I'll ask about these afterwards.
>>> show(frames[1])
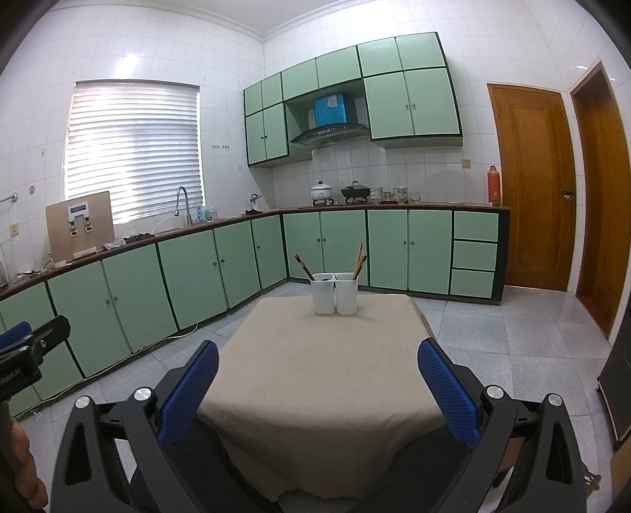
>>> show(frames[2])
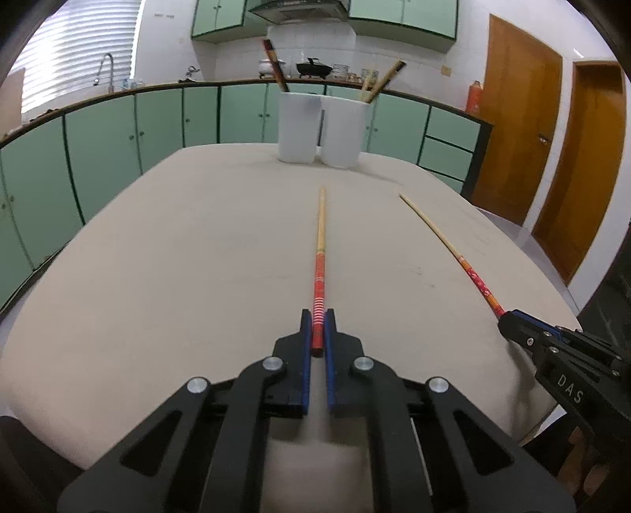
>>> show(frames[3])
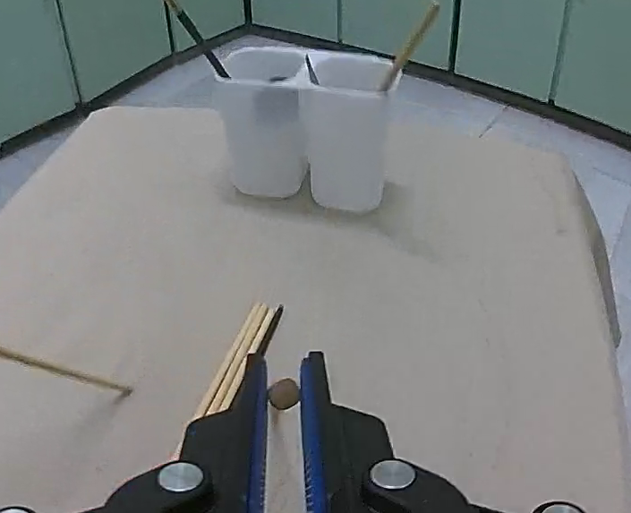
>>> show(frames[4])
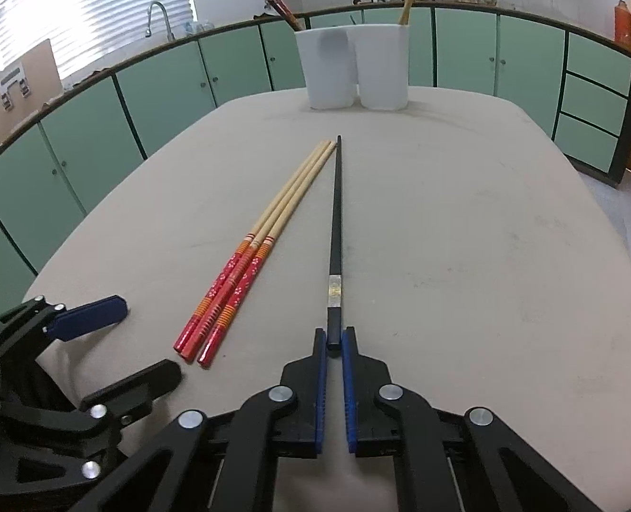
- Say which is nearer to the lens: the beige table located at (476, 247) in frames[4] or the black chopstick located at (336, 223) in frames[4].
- The beige table.
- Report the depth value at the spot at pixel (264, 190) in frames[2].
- 0.28 meters.
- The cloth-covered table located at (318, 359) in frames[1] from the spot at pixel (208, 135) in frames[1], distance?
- 2.60 meters.
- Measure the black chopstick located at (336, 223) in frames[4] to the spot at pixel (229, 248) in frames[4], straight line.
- 0.07 meters.
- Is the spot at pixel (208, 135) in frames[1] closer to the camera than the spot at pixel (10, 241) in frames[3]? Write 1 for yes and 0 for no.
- 0
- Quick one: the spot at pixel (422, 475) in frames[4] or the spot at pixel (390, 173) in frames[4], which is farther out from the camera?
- The spot at pixel (390, 173) in frames[4].
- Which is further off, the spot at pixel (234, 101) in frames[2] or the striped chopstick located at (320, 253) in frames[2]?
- The spot at pixel (234, 101) in frames[2].
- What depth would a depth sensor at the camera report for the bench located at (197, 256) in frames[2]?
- 0.17 meters.
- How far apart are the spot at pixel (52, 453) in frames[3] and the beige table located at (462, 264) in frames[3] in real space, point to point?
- 0.34 meters.
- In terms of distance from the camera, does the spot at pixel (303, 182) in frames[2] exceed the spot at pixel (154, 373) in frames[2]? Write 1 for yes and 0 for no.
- 1
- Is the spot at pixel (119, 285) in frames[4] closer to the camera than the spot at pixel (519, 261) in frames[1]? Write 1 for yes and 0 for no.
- 1
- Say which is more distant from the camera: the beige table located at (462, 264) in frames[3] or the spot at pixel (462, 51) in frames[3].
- The spot at pixel (462, 51) in frames[3].
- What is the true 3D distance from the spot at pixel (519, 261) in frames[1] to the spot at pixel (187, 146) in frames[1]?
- 3.49 meters.
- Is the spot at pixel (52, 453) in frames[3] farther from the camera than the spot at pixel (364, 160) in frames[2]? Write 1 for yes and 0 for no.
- 0
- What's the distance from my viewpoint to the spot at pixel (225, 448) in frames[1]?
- 0.43 meters.
